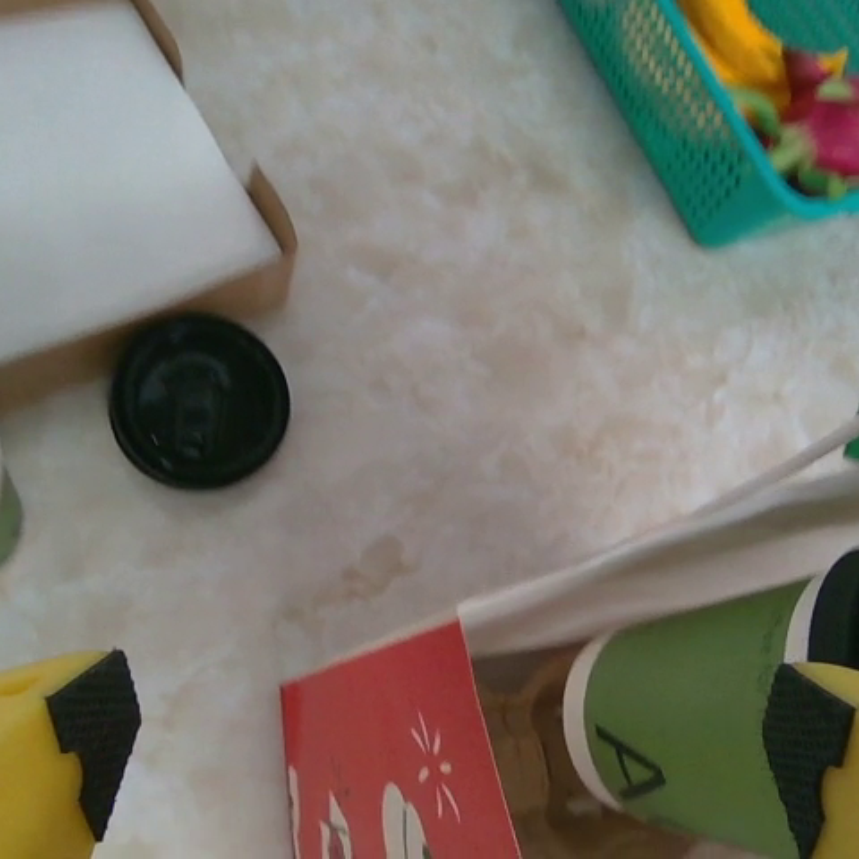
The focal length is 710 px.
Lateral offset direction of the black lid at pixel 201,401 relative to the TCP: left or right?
left
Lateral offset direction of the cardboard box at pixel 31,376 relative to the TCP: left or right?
left
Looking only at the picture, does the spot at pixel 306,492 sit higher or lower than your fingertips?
higher
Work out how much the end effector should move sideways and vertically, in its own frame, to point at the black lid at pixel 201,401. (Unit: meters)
0.132 meters left; 0.075 meters down
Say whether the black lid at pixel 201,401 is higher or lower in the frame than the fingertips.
higher
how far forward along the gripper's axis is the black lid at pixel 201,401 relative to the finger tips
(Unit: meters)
approximately 0.270 meters
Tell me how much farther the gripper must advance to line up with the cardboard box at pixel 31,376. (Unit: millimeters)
approximately 245 millimeters
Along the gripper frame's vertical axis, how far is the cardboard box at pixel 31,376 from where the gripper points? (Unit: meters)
0.051 meters down
